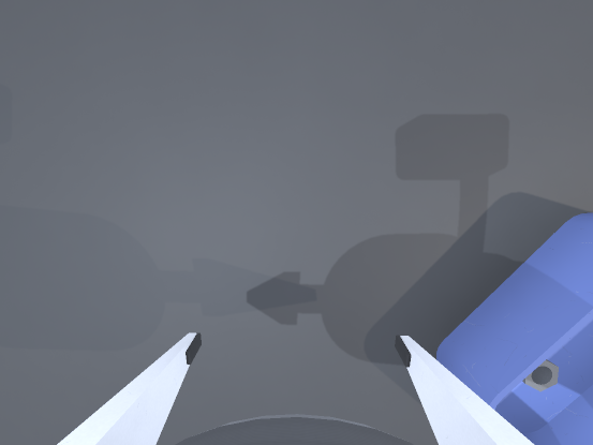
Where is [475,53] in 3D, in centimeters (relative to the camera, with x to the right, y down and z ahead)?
(10.6, -10.0, 15.2)

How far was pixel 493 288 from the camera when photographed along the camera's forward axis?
163 mm

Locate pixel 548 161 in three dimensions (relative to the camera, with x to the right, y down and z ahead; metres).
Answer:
(0.154, -0.037, 0.156)

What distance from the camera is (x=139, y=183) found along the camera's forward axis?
16.5 cm

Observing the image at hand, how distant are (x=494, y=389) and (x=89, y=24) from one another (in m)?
0.31

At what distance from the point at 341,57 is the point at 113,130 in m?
0.15

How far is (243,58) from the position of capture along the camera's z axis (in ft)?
0.51

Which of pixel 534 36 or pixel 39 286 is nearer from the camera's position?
pixel 534 36

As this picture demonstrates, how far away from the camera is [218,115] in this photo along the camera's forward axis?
160 millimetres

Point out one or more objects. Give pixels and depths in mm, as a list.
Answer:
- nut (543,376): 158 mm
- tray (589,362): 163 mm

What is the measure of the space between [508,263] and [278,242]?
0.493 feet

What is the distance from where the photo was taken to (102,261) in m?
0.17

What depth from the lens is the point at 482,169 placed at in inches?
6.20

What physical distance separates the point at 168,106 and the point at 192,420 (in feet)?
0.72

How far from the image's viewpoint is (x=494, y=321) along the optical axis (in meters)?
0.15

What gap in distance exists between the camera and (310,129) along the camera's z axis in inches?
6.24
